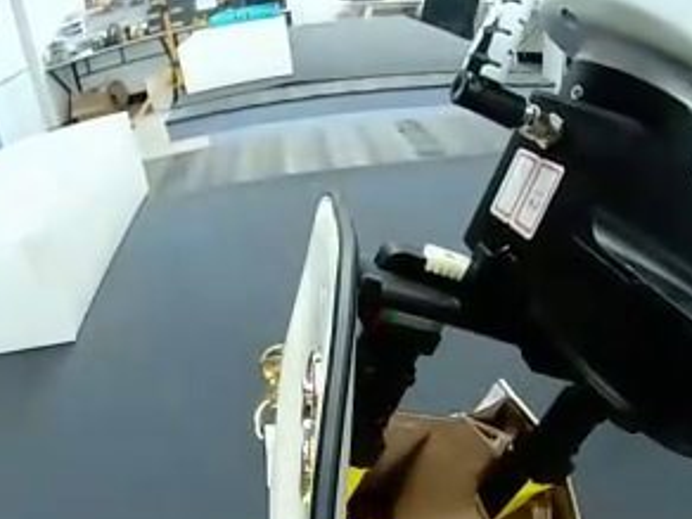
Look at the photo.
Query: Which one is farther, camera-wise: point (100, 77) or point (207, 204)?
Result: point (100, 77)
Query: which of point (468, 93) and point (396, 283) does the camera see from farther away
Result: point (396, 283)
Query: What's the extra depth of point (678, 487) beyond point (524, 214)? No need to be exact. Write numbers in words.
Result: thirteen centimetres
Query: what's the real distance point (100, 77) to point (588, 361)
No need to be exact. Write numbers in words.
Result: five hundred sixty-seven centimetres
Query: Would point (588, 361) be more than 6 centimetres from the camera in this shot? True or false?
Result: true
